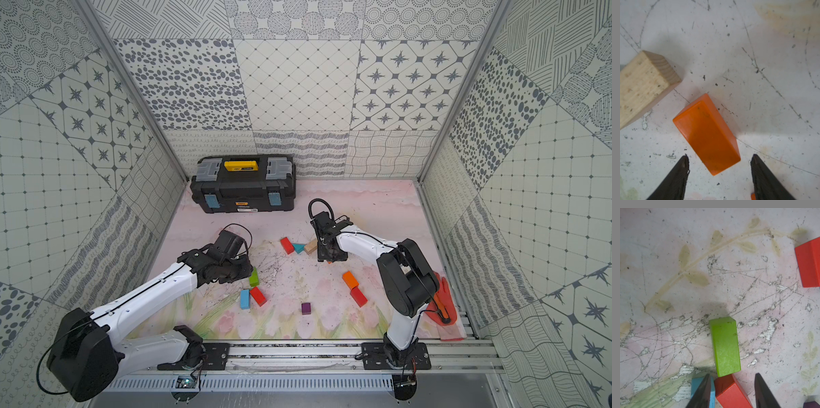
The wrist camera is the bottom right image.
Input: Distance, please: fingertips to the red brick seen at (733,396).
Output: 76mm.
